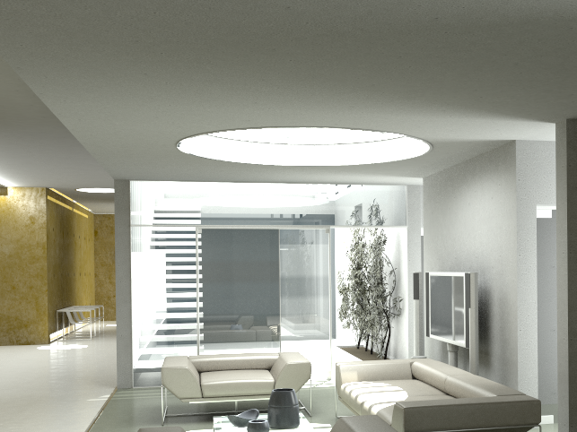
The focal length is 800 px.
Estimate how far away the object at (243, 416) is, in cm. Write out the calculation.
Opposite edges: (229, 422), (259, 413)
Physical size ≈ 25.8 cm
Size in pixels = √((259 - 229)² + (422 - 413)²) = 31 px
Depth = focal length × physical size / size in pixels = 800 × 25.8 / 31 = 665.8 cm
